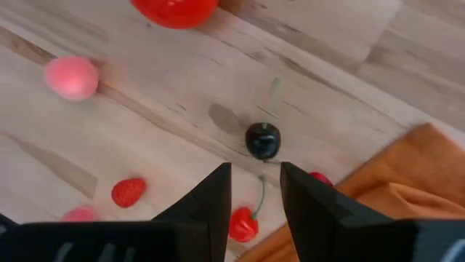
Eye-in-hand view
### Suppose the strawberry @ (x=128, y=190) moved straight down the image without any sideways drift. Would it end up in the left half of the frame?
yes

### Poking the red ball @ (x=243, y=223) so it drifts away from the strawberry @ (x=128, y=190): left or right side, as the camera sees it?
left

